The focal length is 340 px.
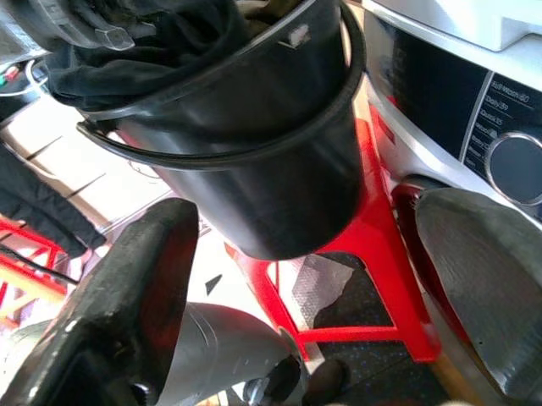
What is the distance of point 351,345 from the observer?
799 mm

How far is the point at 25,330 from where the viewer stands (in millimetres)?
233

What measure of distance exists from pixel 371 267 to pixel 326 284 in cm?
43.6

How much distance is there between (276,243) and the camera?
1.352 ft

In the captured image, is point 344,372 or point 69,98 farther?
point 344,372

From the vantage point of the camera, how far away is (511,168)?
25.0 cm

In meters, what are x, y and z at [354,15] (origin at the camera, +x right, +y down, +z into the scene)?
(0.087, -0.192, 0.358)

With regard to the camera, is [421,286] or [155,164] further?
[421,286]

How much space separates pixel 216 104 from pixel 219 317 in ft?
0.774

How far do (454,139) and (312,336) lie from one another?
1.945 ft

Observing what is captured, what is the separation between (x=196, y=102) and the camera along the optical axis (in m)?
0.252

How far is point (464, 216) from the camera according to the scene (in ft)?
0.257

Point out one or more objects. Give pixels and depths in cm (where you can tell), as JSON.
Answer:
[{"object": "black bucket", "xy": [253, 168]}, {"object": "red stool", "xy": [373, 254], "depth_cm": 49.2}]

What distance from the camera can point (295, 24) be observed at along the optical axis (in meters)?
0.236

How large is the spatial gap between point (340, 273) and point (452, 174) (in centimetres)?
62.6

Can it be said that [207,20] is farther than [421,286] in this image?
No

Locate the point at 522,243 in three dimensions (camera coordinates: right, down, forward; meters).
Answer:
(0.048, 0.008, 0.065)

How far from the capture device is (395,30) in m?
0.338
